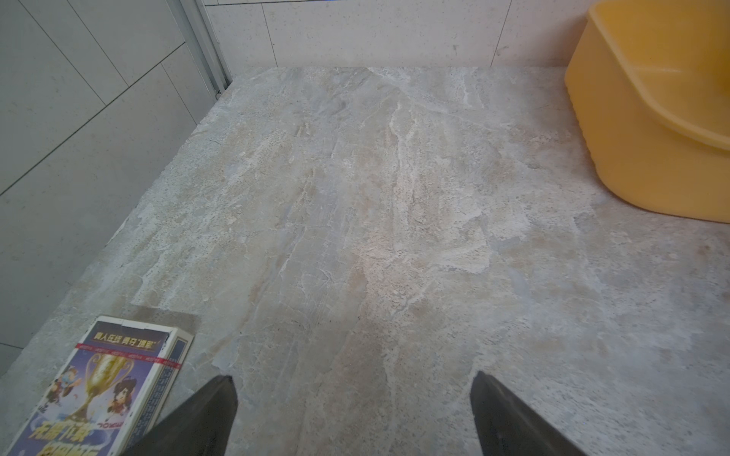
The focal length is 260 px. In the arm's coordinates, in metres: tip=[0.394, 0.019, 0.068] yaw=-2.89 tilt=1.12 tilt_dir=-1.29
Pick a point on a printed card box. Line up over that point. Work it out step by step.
Printed card box: at (99, 387)
Going straight down, the gripper lands at: (362, 402)
Error right in the image ≈ -0.142 m
Error up in the image ≈ 0.006 m
Image right, in the arm's axes = (cos(yaw), sin(yaw)) = (cos(-2.89), sin(-2.89)) = (-0.969, -0.249)
Image up, in the arm's axes = (-sin(yaw), cos(yaw)) = (0.249, -0.969)
Move = error right × image right + error up × image up = -0.142 × (-0.969, -0.249) + 0.006 × (0.249, -0.969) = (0.139, 0.030) m
New position = tip + move = (0.394, 0.019) + (0.139, 0.030) = (0.533, 0.049) m
Length of the move = √(0.139² + 0.030²) = 0.142 m
Lined up before the move (within 0.02 m)? 0.142 ≥ 0.02, so no
